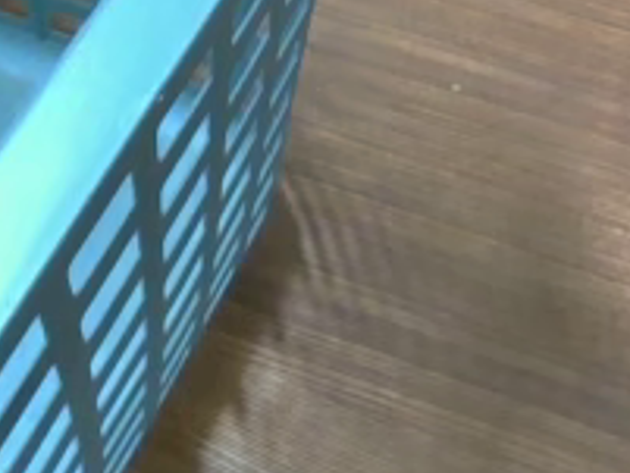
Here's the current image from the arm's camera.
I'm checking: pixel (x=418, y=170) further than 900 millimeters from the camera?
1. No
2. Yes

1.

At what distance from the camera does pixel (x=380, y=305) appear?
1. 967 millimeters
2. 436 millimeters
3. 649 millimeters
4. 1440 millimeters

2.

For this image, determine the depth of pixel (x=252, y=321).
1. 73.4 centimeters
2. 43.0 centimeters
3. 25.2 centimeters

2.

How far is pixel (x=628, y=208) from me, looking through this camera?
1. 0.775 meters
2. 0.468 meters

2.

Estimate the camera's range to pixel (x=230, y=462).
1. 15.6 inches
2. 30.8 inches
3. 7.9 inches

1.

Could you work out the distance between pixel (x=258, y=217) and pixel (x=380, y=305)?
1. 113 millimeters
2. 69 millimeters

2.

